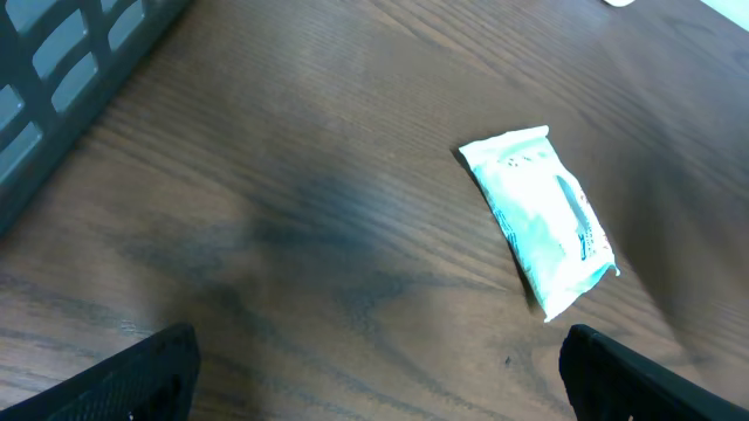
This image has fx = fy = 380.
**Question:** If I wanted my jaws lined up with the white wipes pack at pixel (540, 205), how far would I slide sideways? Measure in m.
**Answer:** 0.106 meters to the right.

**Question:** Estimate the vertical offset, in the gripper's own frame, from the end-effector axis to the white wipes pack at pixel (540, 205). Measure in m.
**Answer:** 0.032 meters down.

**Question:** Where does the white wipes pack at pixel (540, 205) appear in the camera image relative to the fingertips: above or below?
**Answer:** Above.

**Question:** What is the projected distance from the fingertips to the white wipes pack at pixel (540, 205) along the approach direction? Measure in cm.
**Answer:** ~15.2 centimeters.

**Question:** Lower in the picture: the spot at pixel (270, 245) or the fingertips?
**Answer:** The fingertips.

